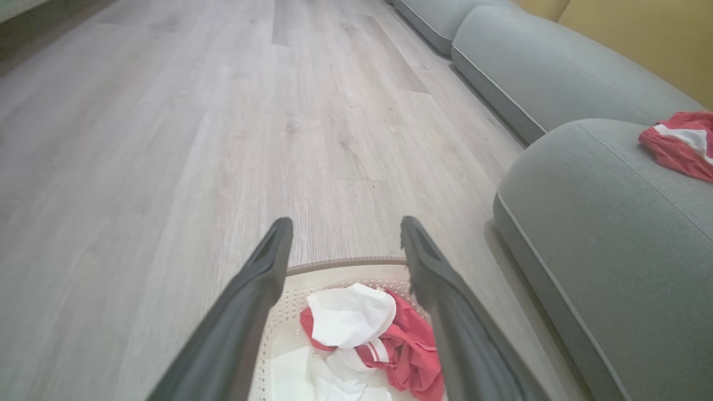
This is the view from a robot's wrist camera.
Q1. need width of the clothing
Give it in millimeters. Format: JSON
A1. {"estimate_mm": 85}

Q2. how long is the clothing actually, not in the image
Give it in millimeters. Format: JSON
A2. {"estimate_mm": 127}

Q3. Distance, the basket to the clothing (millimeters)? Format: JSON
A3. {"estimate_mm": 117}

